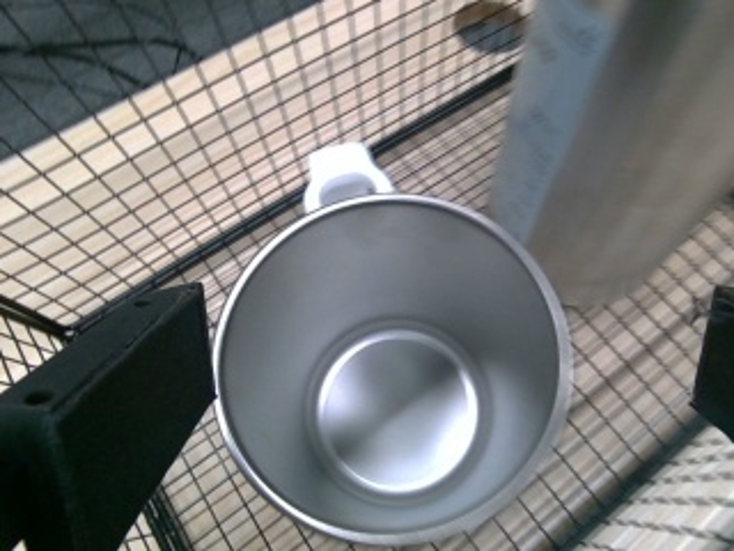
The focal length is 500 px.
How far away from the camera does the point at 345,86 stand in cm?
30.0

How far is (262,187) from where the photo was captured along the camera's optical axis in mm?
273

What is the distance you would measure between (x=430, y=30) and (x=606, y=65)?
8.80 inches

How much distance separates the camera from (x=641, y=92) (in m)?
0.119

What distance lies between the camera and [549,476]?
0.205 m

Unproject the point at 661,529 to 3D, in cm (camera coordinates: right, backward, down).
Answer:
(12.2, -19.5, 10.5)

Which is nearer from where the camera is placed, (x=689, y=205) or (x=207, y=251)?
(x=689, y=205)

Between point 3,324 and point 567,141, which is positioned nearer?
point 567,141

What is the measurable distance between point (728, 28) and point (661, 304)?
16.1 centimetres

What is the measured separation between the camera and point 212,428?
225 millimetres

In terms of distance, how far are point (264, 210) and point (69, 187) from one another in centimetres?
11.4

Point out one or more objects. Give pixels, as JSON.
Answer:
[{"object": "steel cup", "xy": [393, 379]}]

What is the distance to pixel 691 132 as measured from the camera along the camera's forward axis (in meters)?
0.123

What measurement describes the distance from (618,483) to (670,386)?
0.052 meters

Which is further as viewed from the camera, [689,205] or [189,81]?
[189,81]

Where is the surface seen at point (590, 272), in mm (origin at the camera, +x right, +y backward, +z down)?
(89, -191, -1)

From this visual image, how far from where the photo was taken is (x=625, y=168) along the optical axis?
0.139 metres

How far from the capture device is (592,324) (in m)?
0.229
